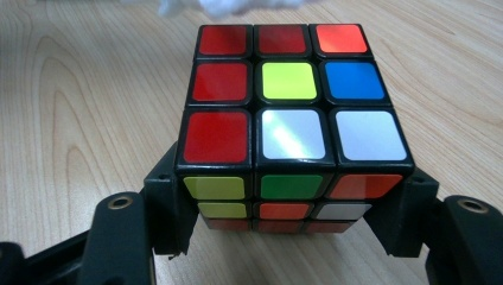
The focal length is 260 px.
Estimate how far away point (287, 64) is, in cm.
6.9
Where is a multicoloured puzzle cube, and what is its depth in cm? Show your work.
Location: (294, 156)
Edges: (180, 128), (400, 128)
Span in the image = 400 − 180 = 220 px
Real span ≈ 5.0 cm
Depth = focal length × real span ÷ span in the image = 260 × 5.0 ÷ 220 = 5.9 cm
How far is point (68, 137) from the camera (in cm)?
14.4
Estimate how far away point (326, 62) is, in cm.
6.9
